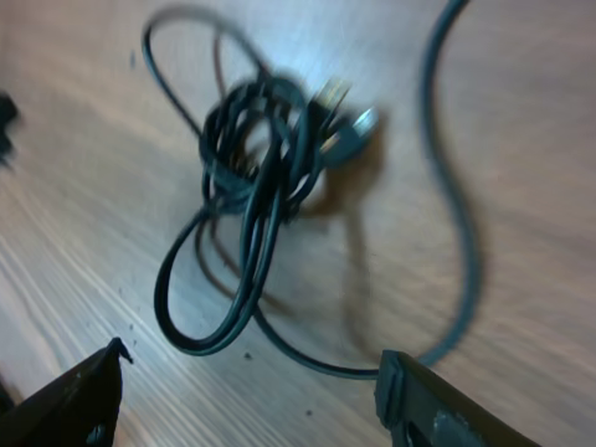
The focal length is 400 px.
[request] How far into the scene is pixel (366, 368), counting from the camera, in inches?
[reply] Close to 9.2 in.
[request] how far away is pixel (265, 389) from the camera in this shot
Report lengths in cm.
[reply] Around 26.7 cm.
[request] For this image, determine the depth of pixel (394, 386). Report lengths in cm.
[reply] I'd estimate 9.2 cm.
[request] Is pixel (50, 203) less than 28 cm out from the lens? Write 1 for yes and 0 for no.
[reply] 0
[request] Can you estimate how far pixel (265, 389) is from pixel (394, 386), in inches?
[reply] About 7.7 in, straight-line.
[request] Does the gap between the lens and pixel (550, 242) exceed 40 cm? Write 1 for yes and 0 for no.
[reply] 0
